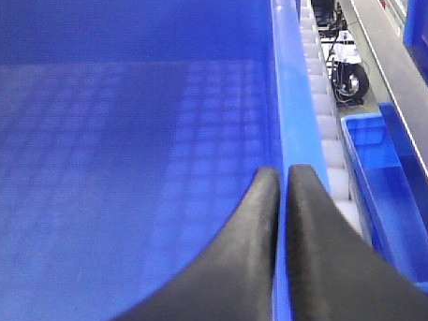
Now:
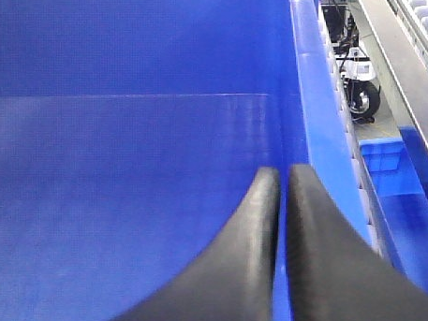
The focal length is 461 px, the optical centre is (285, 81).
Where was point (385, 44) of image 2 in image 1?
[363, 17]
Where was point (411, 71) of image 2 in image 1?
[385, 40]
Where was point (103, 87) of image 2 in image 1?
[102, 55]
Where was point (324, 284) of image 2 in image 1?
on the gripper
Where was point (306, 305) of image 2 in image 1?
on the gripper
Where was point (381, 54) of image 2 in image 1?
[359, 25]
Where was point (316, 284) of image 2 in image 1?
on the gripper
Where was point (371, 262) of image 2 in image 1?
on the gripper
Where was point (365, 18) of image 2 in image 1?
out of view
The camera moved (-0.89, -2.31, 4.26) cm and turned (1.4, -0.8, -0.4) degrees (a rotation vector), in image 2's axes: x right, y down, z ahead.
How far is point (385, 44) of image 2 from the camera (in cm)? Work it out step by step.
Same point in image 1: (363, 17)
Lens distortion: small
Without the rotation = (363, 17) rotated by (-1.4, 0.8, 0.4) degrees = (370, 29)
Parallax in x = 370 - 385 = -15 px
Pixels from centre = 370 - 285 = 85 px
Depth = (focal length * move right - pixels from centre * move ahead) / parallax = (461 * (-0.89) - 85 * 4.26) / (-15) = (-410.29 - 362.1) / (-15) = -772.39 / (-15) = 51.5 cm
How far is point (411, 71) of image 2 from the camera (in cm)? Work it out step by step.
Same point in image 1: (385, 40)
Lens distortion: small
Without the rotation = (385, 40) rotated by (-1.4, 0.8, 0.4) degrees = (392, 52)
Parallax in x = 392 - 411 = -19 px
Pixels from centre = 392 - 285 = 107 px
Depth = (focal length * move right - pixels from centre * move ahead) / parallax = (461 * (-0.89) - 107 * 4.26) / (-19) = (-410.29 - 455.82) / (-19) = -866.11 / (-19) = 45.6 cm
